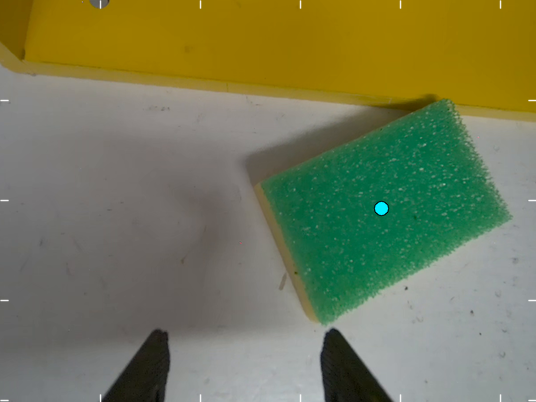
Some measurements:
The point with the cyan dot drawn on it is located 9.2 cm from the end effector's fingertips.
